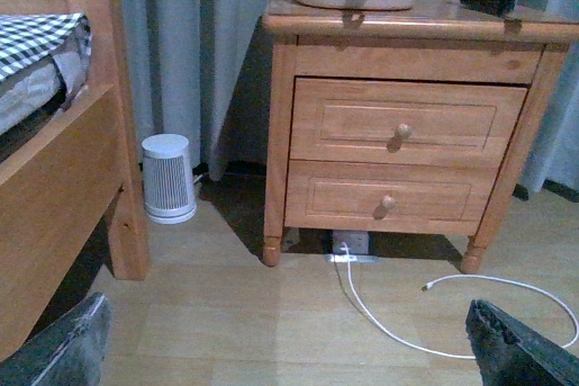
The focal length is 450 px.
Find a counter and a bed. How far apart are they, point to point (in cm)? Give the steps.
Counter: pixel (417, 64), depth: about 69.9 cm
Bed: pixel (2, 234), depth: about 41.3 cm
Difference in the image plane: about 55.5 cm
Depth difference = 69.9 - 41.3 = 28.6 cm
Distance = sqrt(difference in the image plane^2 + depth difference^2) = sqrt(55.5^2 + 28.6^2) = 62.4 cm
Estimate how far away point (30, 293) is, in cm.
46.8
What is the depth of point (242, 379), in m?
0.715
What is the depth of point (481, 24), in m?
0.661
